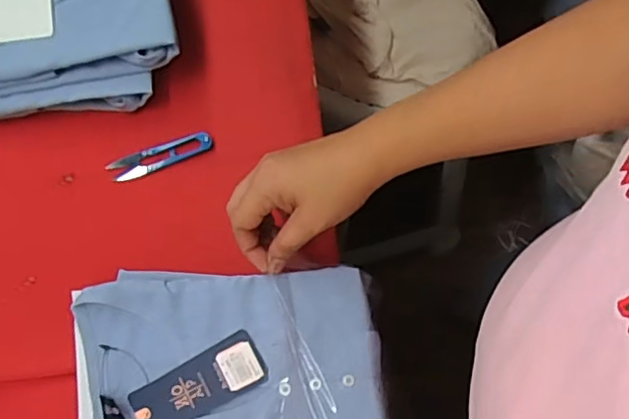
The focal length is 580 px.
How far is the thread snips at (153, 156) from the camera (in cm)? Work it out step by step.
Edges: (108, 172), (210, 135)
Physical size ≈ 10.8 cm
Size in the image = √((210 - 108)² + (172 - 135)²) = 109 px
Depth = focal length × physical size / size in the image = 580 × 10.8 / 109 = 57.5 cm
